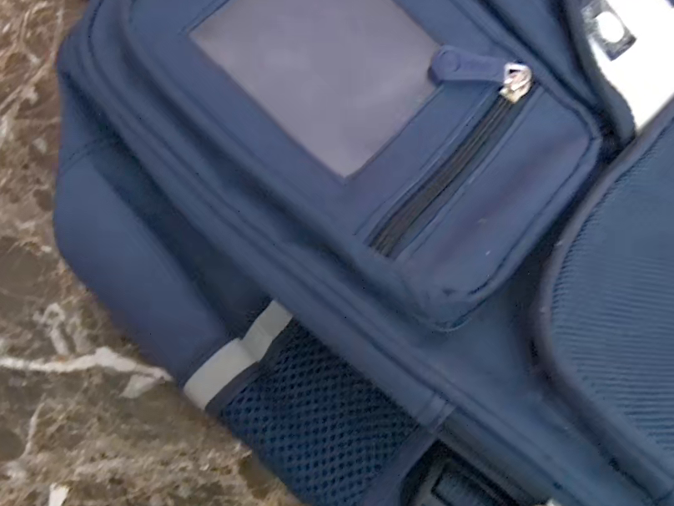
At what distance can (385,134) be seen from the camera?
0.21 meters

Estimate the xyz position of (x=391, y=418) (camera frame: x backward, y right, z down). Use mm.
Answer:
(-199, 20, 57)

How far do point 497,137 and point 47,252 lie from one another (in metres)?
0.19

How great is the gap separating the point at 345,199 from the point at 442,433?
80 millimetres

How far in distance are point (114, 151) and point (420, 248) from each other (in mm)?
123

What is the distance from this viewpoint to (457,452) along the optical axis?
19.4cm

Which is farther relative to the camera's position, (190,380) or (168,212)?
(168,212)

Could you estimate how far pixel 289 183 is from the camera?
0.637ft

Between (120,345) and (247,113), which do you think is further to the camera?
(120,345)

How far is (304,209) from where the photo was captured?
0.619 feet

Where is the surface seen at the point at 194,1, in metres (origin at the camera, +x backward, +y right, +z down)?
(-0.223, -0.051, -0.084)

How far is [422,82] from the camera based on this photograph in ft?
0.74

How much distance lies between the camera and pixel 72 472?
8.43 inches

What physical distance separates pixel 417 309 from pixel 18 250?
16.9 centimetres

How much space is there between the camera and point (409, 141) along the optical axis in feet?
0.69

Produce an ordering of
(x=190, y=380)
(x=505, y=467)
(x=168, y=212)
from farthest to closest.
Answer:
1. (x=168, y=212)
2. (x=190, y=380)
3. (x=505, y=467)

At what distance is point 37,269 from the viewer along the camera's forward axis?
24.1 cm

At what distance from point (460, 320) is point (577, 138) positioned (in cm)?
8.9

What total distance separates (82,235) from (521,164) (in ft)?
0.53

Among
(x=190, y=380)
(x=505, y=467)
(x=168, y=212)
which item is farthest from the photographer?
(x=168, y=212)

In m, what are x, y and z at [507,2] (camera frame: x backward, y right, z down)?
(-0.246, 0.072, -0.096)

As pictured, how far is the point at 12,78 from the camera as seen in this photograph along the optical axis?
27.2 centimetres
